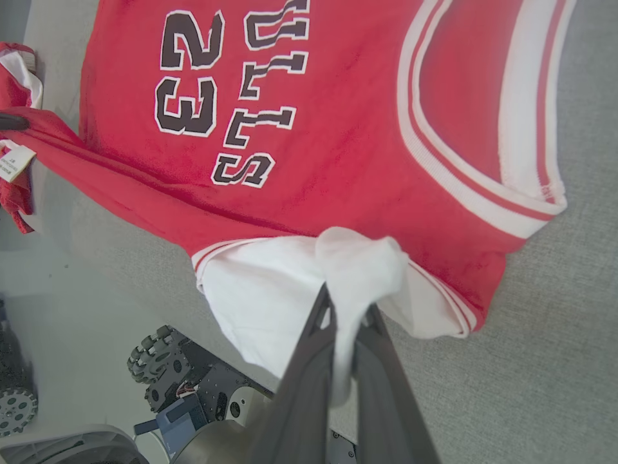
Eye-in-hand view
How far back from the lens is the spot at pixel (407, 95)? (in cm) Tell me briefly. I'd estimate 16.2 centimetres.
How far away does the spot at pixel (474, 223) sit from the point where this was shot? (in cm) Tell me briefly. Approximately 14.5 centimetres.
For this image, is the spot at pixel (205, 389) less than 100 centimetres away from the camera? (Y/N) Y.
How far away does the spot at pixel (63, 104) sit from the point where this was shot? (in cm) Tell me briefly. Approximately 38.9 centimetres.
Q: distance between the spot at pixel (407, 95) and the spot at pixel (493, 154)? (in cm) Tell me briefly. About 5.4 centimetres, straight-line.
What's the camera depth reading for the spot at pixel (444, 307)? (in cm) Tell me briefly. 13.5 centimetres from the camera.
